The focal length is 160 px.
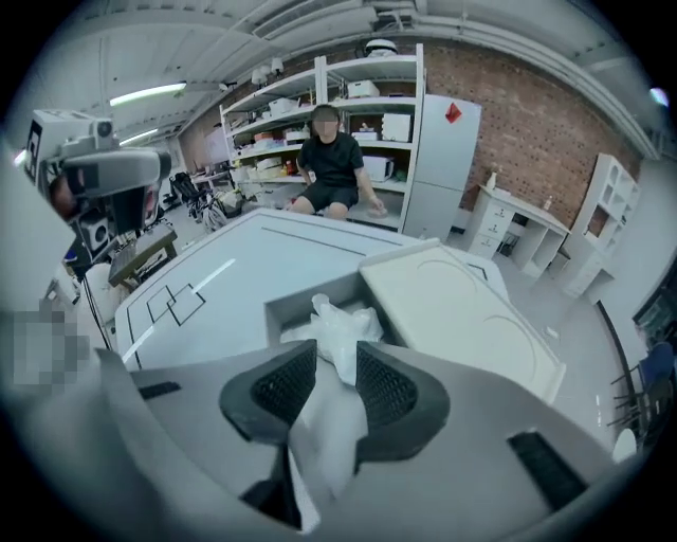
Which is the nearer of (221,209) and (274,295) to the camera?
(274,295)

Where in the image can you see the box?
(291,308)

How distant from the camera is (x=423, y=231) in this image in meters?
1.690

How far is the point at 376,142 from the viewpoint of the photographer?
135.4 centimetres

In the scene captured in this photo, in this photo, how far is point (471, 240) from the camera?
5.314 feet

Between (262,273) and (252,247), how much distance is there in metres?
0.118

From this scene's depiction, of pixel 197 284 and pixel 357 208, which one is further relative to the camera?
pixel 357 208

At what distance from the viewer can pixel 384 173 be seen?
153.0 centimetres

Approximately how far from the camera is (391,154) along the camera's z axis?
1723mm

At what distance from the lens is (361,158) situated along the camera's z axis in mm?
1182

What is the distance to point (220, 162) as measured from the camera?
280.0 cm

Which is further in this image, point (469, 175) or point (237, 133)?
point (237, 133)

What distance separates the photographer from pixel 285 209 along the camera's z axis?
2406mm

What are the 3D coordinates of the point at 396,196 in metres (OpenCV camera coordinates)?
(0.820, -1.015, 2.101)

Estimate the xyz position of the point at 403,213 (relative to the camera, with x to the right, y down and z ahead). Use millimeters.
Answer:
(731, -610, 1677)

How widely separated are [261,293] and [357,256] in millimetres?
203

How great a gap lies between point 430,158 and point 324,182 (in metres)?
1.067

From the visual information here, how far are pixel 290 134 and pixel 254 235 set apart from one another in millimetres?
2039
